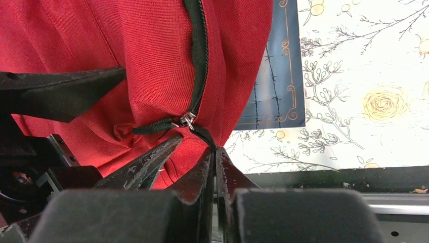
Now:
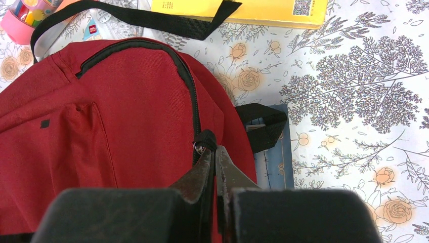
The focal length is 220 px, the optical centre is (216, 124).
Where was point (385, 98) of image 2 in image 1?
out of view
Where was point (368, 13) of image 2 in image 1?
out of view
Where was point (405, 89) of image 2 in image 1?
out of view
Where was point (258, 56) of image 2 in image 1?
out of view
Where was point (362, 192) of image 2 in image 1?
[395, 68]
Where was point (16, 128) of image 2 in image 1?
out of view
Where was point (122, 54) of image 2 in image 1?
out of view
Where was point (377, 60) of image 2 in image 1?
out of view
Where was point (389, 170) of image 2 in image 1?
out of view
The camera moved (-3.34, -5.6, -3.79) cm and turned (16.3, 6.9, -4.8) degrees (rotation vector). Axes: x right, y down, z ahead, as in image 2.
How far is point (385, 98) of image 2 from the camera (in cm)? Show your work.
Same point in image 1: out of view, so can't triangulate
Estimated depth ≈ 23.9 cm
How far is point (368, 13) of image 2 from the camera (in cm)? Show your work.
Same point in image 1: out of view, so can't triangulate
Estimated depth ≈ 24.2 cm
